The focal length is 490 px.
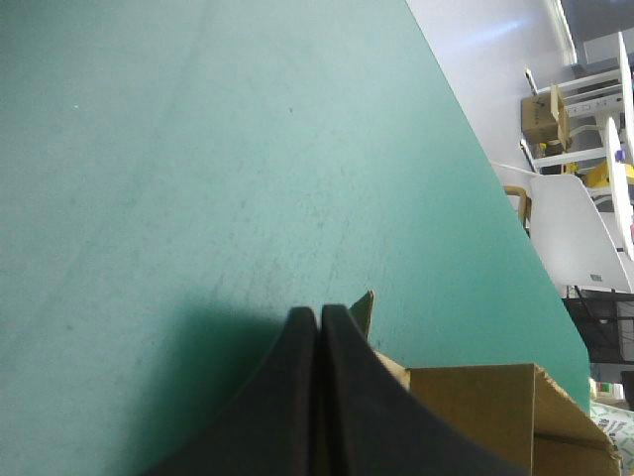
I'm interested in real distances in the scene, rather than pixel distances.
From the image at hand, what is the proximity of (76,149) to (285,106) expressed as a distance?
0.153 meters

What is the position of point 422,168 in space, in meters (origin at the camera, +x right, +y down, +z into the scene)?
(0.111, -0.046, 0.498)

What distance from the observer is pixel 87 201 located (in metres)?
0.214

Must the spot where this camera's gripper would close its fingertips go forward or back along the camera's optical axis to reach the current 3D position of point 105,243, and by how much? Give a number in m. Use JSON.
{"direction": "forward", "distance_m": 0.097}

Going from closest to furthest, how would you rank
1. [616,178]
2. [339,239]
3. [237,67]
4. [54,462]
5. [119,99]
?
[54,462] → [119,99] → [237,67] → [339,239] → [616,178]

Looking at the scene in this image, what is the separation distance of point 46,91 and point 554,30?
5226 millimetres

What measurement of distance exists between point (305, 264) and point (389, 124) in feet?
0.618

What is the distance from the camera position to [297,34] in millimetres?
357

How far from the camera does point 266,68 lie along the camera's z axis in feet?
1.061

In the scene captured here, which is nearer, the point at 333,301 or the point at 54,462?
the point at 54,462

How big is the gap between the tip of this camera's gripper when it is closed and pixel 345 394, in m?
0.041

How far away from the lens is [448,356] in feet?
1.577

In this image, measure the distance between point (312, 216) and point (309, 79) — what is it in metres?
0.103

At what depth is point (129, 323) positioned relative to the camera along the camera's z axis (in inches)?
8.70

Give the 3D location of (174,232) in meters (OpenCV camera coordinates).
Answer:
(-0.070, 0.010, 0.247)

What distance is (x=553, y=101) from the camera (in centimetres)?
346.3

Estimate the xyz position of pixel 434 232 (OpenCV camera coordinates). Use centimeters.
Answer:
(12.4, 2.0, 50.0)

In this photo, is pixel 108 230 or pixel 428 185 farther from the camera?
pixel 428 185

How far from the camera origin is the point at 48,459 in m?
0.187

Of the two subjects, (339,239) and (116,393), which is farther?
(339,239)

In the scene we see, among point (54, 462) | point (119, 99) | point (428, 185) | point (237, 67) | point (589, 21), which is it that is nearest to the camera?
point (54, 462)

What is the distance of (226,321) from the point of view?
0.265 meters

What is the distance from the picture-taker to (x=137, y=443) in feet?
0.709

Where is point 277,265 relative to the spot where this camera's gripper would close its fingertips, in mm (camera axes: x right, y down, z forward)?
(-23, 1, 184)

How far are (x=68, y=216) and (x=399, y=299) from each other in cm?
28.7

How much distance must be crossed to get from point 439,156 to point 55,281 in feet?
1.398

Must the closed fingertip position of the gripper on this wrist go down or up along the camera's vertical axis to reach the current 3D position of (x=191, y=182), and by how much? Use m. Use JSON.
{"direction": "up", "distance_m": 0.048}
